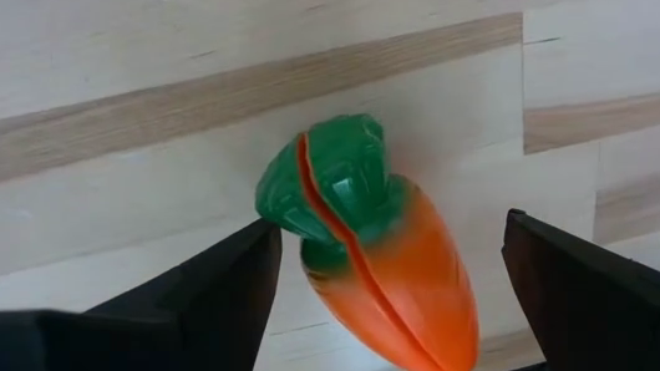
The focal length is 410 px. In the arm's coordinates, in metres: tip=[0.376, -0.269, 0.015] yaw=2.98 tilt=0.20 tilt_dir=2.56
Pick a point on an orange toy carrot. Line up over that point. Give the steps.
Orange toy carrot: pixel (385, 275)
Going straight down, the gripper lands at: (389, 231)
Error right in the image ≈ -0.005 m
Error up in the image ≈ 0.001 m
Image right, in the arm's axes = (cos(yaw), sin(yaw)) = (cos(2.98), sin(2.98)) = (-0.987, 0.161)
Image up, in the arm's axes = (-sin(yaw), cos(yaw)) = (-0.161, -0.987)
Move = error right · image right + error up · image up = -0.005 · (-0.987, 0.161) + 0.001 · (-0.161, -0.987) = (0.005, -0.002) m
New position = tip + move = (0.376, -0.269) + (0.005, -0.002) = (0.381, -0.271) m
Distance to move = √(0.005² + (-0.002)²) = 0.005 m
Lined up to begin with (within 0.02 m)? 0.005 < 0.02, so yes
